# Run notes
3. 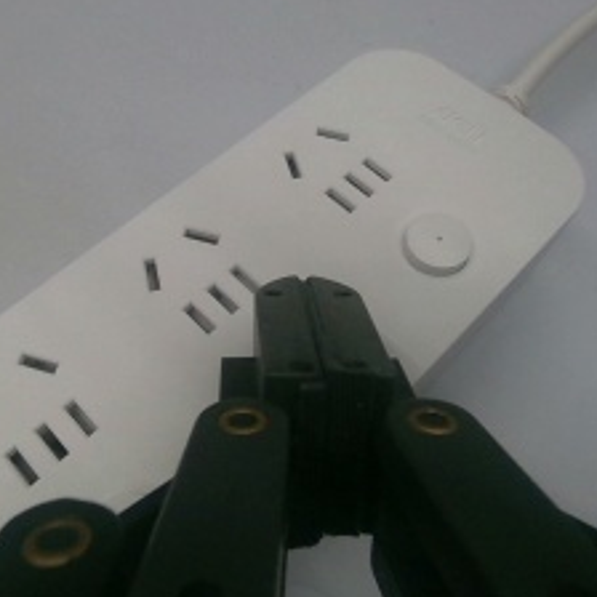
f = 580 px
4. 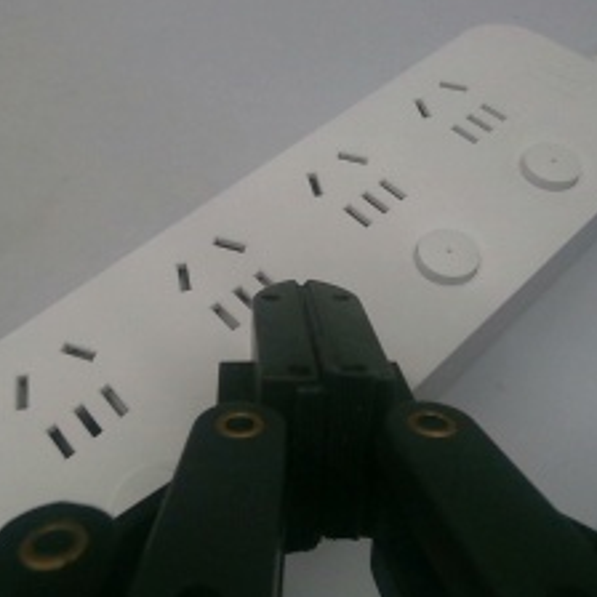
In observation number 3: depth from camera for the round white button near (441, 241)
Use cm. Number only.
12.3
